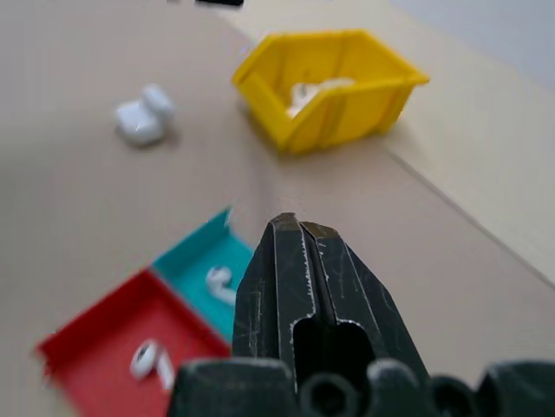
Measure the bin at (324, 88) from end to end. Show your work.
True span ≈ 16.4 cm
Edge pixels: (264, 39), (378, 132)
Apparent span = √((378 - 264)² + (132 - 39)²) = 147 px
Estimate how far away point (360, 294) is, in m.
0.064
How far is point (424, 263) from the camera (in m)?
0.291
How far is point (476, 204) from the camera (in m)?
0.351
